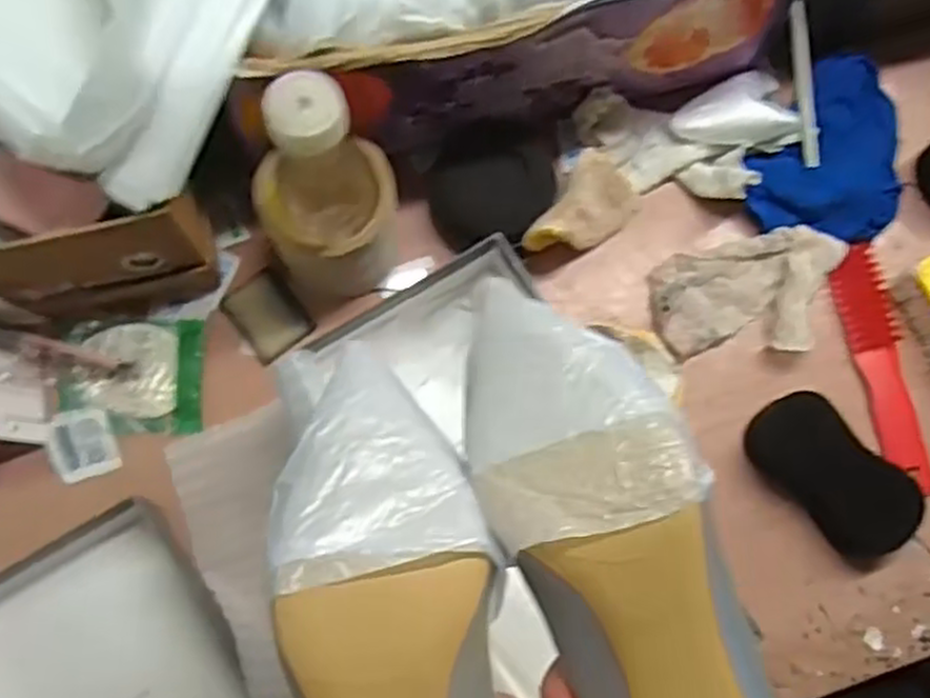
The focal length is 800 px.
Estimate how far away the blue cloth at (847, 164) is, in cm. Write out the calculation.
Endpoints: (850, 54), (850, 244)
Physical size ~ 14.3 cm
Size in the image = 244 - 54 = 190 px
Distance = focal length * physical size / size in the image = 800 * 14.3 / 190 = 60.2 cm
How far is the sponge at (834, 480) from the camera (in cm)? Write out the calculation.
Endpoints: (763, 406), (905, 545)
Physical size ~ 13.9 cm
Size in the image = sqrt((905 - 763)**2 + (545 - 406)**2) = 199 px
Distance = focal length * physical size / size in the image = 800 * 13.9 / 199 = 55.9 cm
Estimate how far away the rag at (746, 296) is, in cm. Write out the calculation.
Endpoints: (648, 276), (839, 263)
Physical size ~ 14.0 cm
Size in the image = sqrt((839 - 648)**2 + (276 - 263)**2) = 191 px
Distance = focal length * physical size / size in the image = 800 * 14.0 / 191 = 58.6 cm
